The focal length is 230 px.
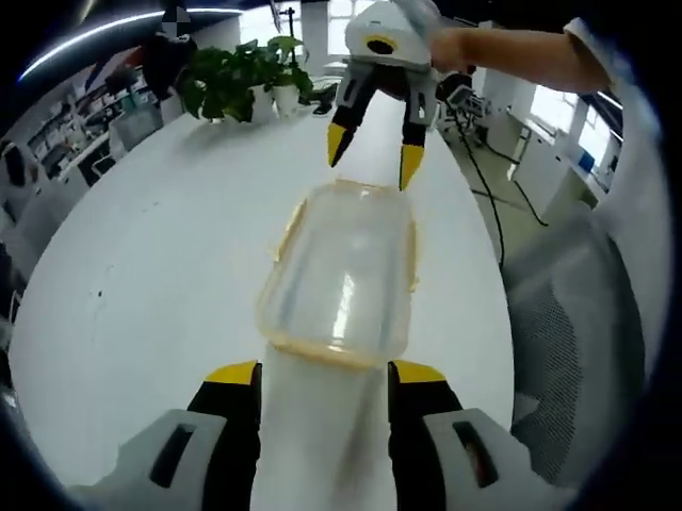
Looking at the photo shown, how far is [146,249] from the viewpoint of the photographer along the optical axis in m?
0.270

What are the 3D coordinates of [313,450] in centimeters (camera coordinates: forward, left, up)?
(14.1, 2.0, -16.6)

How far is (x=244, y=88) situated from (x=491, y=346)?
0.706m

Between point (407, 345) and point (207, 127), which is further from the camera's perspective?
point (207, 127)

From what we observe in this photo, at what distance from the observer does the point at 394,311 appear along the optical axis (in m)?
0.223

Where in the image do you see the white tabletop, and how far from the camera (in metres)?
(160,266), 0.252 metres

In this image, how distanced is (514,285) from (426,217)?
174mm

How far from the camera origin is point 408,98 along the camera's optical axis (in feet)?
0.561

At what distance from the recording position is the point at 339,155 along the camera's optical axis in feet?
0.774

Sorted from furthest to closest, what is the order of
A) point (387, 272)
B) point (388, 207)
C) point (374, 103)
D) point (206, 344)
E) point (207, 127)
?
point (374, 103), point (207, 127), point (388, 207), point (387, 272), point (206, 344)

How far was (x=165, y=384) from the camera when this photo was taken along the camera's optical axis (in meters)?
0.160

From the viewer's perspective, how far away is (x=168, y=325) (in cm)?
20.3

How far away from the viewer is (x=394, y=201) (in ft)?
1.081

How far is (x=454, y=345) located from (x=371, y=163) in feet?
1.147

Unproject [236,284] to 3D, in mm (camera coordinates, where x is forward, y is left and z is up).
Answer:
(242, 116, -31)

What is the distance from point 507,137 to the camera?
2.308 meters

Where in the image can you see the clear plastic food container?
(339, 279)

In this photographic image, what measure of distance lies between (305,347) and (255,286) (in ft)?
0.301

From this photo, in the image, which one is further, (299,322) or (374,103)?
(374,103)
